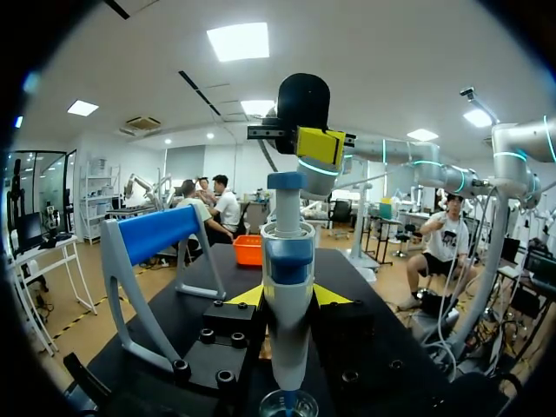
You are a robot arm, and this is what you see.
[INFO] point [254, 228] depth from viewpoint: 4.28 meters
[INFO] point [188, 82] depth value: 1.80 meters
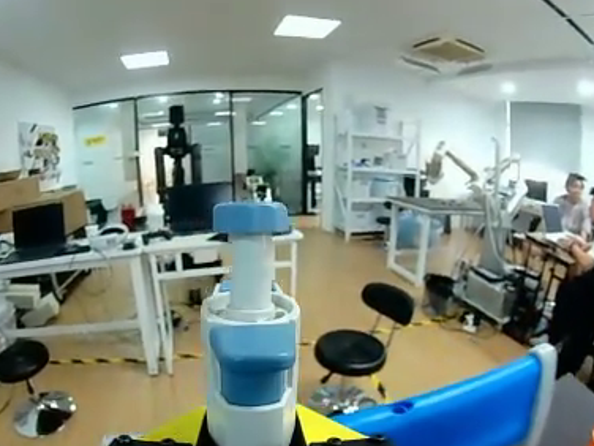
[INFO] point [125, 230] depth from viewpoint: 1.56 meters
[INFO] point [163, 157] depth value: 2.78 meters
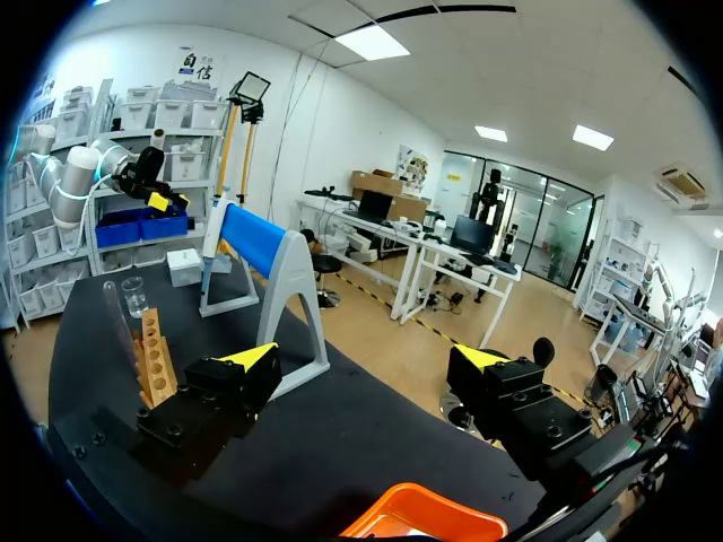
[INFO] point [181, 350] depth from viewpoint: 0.35 meters
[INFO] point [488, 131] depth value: 3.52 meters
